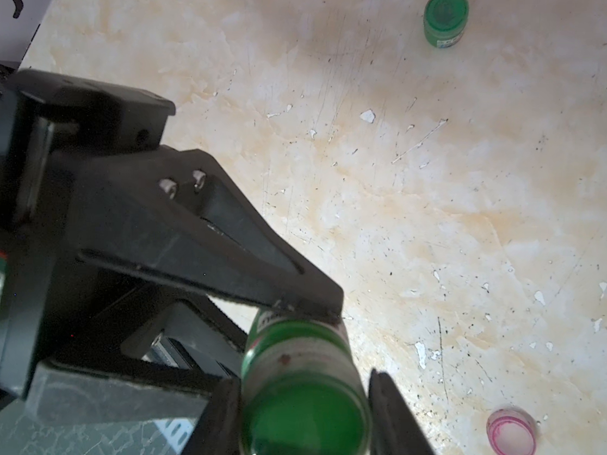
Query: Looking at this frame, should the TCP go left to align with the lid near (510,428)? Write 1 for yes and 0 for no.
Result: 0
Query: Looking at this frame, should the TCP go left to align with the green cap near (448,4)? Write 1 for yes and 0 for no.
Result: 0
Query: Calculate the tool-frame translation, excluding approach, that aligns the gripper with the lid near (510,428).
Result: Right by 16.7 centimeters, down by 20.2 centimeters.
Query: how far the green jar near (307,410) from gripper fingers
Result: 1.2 centimeters.
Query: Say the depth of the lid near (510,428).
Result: 29.2 centimeters.
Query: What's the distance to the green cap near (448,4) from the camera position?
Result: 29.0 centimeters.
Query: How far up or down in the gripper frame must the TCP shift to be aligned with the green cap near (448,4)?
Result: Up by 8.0 centimeters.
